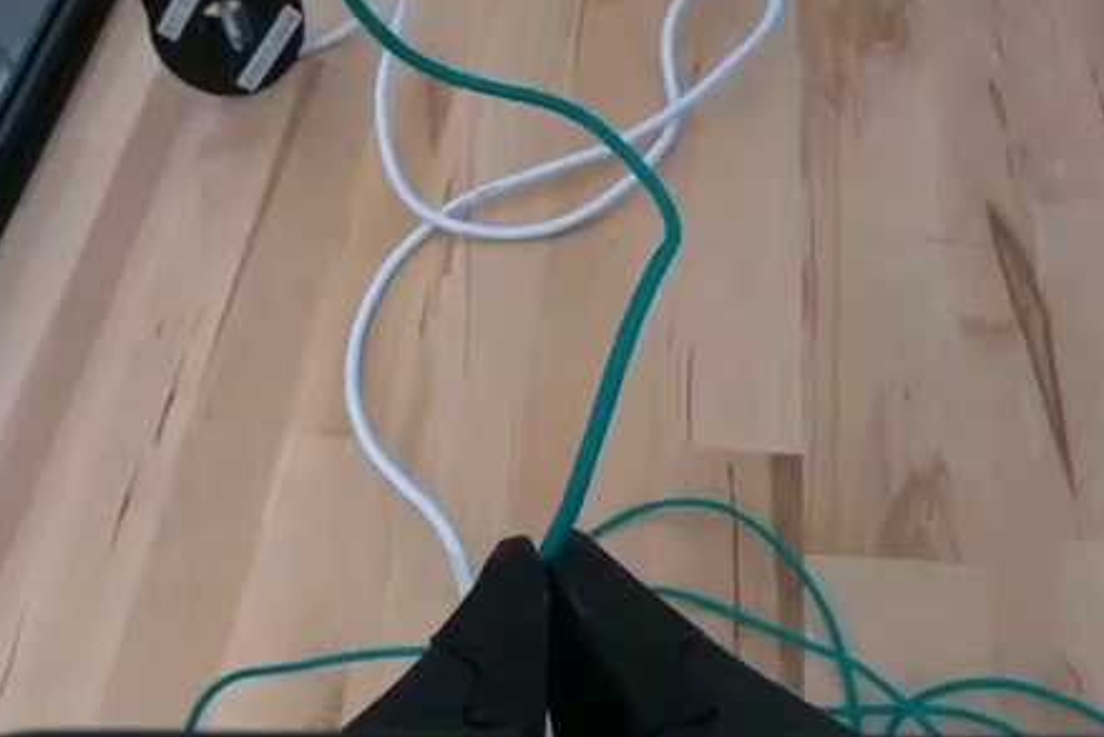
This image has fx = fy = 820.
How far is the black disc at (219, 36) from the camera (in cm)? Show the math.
True size: about 6.5 cm
Edge pixels: (152, 36), (303, 36)
Size in the image = 303 - 152 = 151 px
Distance = focal length * true size / size in the image = 820 * 6.5 / 151 = 35.3 cm
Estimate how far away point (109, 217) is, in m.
0.374
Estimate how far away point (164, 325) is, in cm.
33.6
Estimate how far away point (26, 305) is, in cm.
36.3
